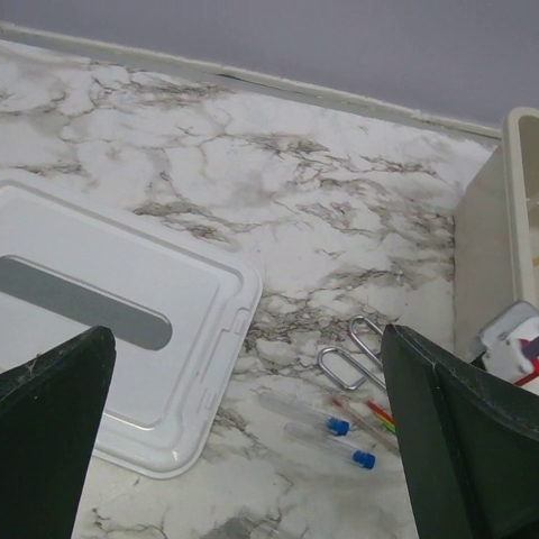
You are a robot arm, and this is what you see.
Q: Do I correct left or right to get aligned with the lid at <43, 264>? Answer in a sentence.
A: Compared with the jaws, the lid at <43, 264> is off to the left.
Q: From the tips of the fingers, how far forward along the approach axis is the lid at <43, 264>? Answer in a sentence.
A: In the gripper's forward direction, the gap from the tips to the lid at <43, 264> measures 21 cm.
